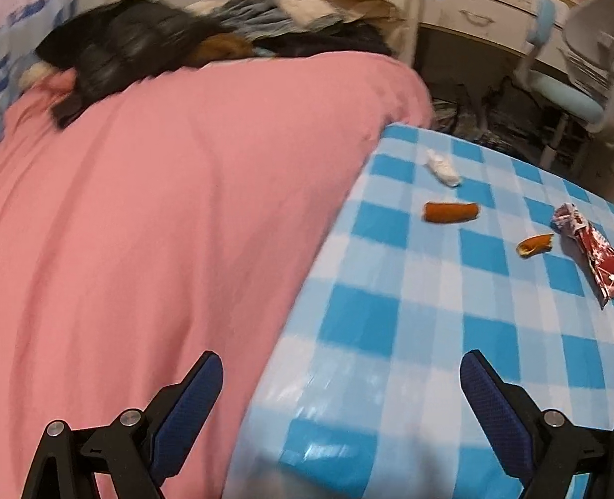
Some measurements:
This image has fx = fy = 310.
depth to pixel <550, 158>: 0.84 m.
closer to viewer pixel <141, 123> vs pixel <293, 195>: Pixel <293, 195>.
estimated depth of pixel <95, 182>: 0.28 m.
